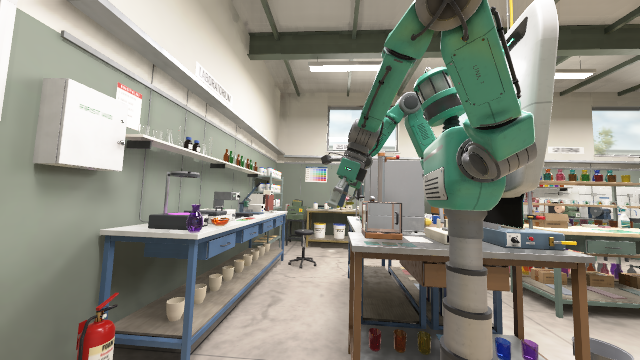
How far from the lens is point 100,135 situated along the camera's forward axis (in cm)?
141.2

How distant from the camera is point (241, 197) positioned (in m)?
3.881

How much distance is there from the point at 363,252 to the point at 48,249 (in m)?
1.753

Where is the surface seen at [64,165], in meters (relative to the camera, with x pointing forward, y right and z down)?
(1.293, -1.420, -0.081)

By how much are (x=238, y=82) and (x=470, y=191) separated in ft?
12.430

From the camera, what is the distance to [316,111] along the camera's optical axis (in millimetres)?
6137

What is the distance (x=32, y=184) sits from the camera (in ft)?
3.997

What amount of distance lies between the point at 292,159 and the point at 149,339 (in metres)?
4.864

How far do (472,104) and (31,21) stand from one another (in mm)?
2045

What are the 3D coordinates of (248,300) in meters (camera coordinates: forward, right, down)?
(2.486, -0.764, 1.287)

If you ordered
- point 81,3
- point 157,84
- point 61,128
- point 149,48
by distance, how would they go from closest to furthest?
point 61,128 → point 81,3 → point 149,48 → point 157,84

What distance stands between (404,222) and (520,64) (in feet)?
4.403

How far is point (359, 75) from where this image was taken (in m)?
5.255

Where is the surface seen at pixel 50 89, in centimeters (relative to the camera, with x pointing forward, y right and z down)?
(124.2, -143.8, -48.3)

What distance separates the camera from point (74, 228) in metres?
1.419

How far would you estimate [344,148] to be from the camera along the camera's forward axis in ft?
19.686

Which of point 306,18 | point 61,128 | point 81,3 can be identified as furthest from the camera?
point 306,18

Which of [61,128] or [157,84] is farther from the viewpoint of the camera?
[157,84]

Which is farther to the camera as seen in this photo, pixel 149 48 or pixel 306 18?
pixel 306 18

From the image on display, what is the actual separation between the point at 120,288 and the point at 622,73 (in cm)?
891.8

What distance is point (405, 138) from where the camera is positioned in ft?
19.387

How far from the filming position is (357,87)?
582.3 cm

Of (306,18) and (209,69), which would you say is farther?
(306,18)
